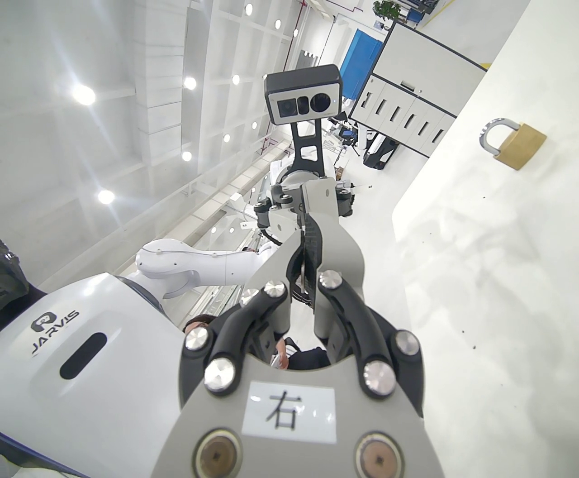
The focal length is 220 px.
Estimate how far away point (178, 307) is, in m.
5.141
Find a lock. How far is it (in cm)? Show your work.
Position in the image: (518, 145)
Endpoints: (498, 160), (520, 124)
Size in the image = √((520 - 498)² + (160 - 124)²) = 42 px
Real size ≈ 4.2 cm
Distance = focal length × real size / size in the image = 220 × 4.2 / 42 = 22.0 cm
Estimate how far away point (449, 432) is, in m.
0.189
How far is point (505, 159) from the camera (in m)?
0.239
